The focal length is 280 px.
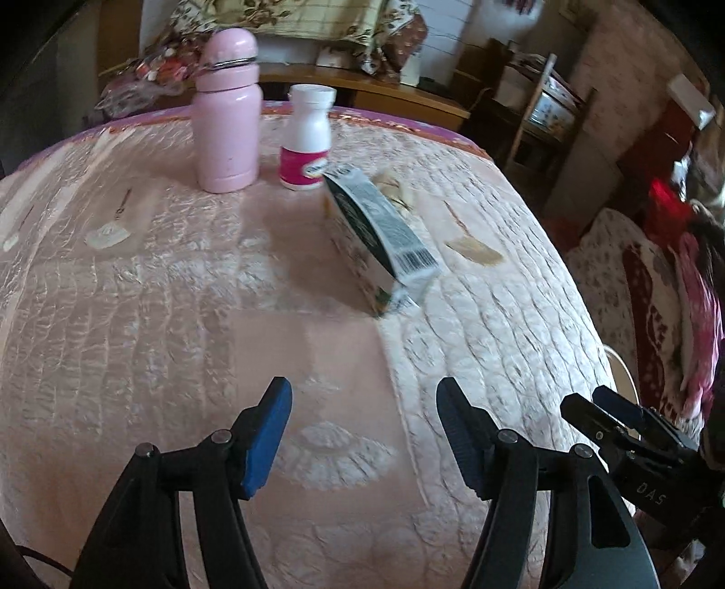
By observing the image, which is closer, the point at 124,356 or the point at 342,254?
the point at 124,356

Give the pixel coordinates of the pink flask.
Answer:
(229, 113)

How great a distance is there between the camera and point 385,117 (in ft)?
1.564

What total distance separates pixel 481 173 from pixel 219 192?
0.412 metres

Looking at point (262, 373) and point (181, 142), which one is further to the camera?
point (181, 142)

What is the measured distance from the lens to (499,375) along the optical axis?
0.194m

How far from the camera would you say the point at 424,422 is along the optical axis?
0.534 ft

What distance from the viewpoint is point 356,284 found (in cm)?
20.9

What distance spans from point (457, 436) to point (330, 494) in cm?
8.7

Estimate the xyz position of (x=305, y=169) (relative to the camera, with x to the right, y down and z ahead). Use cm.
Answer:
(-5.4, -13.6, 24.0)

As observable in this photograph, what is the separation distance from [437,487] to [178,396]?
16.6 cm

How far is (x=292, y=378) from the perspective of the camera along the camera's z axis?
0.160m

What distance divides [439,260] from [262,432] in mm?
217

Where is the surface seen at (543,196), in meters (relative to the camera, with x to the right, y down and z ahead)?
(0.955, -0.602, 1.149)

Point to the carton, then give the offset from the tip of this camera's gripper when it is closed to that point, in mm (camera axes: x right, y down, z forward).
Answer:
(381, 236), offset (12, -81, 39)

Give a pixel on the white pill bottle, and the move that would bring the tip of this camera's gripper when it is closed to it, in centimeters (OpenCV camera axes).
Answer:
(308,136), offset (-4.8, -19.4, 8.5)

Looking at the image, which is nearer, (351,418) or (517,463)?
(517,463)

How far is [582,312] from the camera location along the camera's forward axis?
0.892ft

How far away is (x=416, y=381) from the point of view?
177mm

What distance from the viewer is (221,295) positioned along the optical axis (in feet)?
0.587
